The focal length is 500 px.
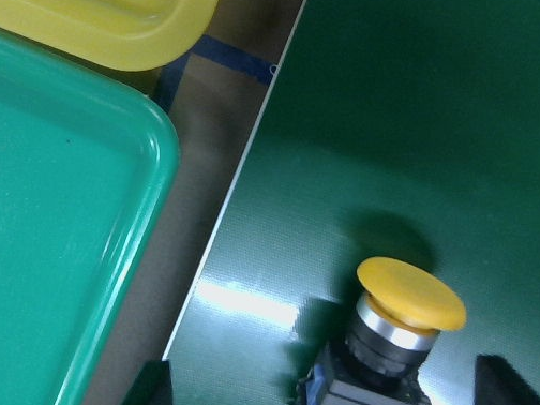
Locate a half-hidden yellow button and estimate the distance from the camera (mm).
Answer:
[401,334], 161 mm

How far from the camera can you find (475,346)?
190mm

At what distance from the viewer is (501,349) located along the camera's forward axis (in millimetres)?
190

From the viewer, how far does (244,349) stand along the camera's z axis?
19.2cm

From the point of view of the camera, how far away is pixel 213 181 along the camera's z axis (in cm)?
24.6

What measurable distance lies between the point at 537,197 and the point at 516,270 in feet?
0.092

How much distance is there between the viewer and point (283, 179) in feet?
0.579

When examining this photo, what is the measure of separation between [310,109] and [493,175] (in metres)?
0.070

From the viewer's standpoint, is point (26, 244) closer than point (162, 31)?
No

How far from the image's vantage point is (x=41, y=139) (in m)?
0.240

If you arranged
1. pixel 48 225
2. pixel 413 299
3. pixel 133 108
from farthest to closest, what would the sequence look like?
pixel 48 225 > pixel 133 108 > pixel 413 299

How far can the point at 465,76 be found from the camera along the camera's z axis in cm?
16.8

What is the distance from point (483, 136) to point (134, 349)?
0.658 feet

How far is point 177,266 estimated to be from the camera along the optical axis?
0.840ft

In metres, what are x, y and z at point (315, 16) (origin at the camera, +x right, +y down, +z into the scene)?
(0.015, -0.062, 0.164)

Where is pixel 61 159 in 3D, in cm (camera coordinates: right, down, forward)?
(-10.0, -2.1, 24.2)

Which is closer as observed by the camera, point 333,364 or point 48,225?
point 333,364

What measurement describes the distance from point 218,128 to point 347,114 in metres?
0.087
